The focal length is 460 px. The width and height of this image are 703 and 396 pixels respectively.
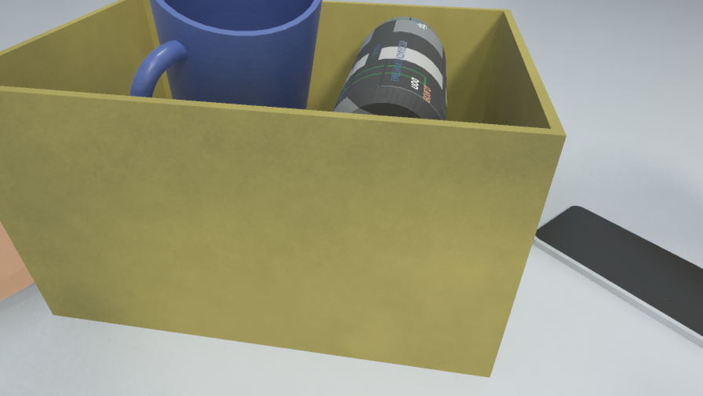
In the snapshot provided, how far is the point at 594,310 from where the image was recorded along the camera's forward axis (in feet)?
1.093

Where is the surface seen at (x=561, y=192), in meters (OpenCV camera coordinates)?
(0.205, -0.006, 0.452)

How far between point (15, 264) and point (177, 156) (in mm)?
233

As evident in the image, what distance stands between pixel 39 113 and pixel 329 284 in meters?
0.170

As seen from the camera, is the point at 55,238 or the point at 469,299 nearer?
the point at 469,299

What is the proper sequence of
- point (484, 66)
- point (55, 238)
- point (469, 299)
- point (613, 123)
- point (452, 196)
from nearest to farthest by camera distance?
1. point (452, 196)
2. point (469, 299)
3. point (55, 238)
4. point (484, 66)
5. point (613, 123)

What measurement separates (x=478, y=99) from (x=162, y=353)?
30.6 centimetres

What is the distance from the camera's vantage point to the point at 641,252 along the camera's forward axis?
37.1 cm

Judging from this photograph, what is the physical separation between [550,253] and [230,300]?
0.834ft

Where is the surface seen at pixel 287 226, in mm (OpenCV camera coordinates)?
(-33, 15, 242)

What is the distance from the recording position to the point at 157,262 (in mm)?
275

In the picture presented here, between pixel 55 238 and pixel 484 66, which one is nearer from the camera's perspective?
pixel 55 238

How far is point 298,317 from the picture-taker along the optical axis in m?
0.284

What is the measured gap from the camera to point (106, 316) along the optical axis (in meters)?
0.317

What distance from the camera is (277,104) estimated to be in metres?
0.267

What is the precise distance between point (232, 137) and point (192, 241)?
0.077 metres

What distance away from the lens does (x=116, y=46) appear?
357 mm

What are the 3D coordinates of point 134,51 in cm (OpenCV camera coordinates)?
(-17.8, -12.0, 38.0)

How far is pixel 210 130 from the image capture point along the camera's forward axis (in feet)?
0.706

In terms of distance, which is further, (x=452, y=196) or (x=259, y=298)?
(x=259, y=298)

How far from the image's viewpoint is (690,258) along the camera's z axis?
0.378 m

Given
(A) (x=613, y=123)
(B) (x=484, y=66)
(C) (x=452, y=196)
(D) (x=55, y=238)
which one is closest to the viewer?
(C) (x=452, y=196)

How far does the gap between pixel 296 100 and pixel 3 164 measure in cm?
16.2
